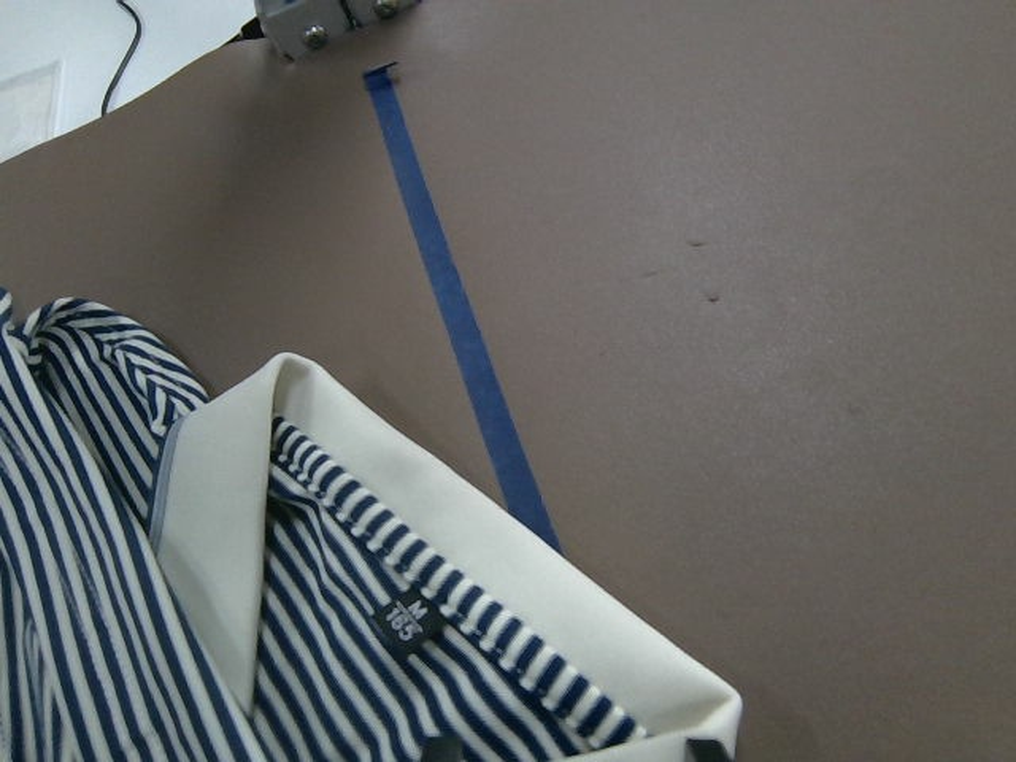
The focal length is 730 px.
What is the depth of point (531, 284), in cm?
23.9
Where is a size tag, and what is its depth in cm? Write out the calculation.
Pixel: (410, 619)
Edges: (386, 639), (431, 603)
Apparent size = √((431 - 386)² + (639 - 603)²) = 58 px
Physical size ≈ 1.4 cm
Depth = focal length × physical size / apparent size = 730 × 1.4 / 58 = 17.6 cm
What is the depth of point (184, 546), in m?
0.209
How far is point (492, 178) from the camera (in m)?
0.264
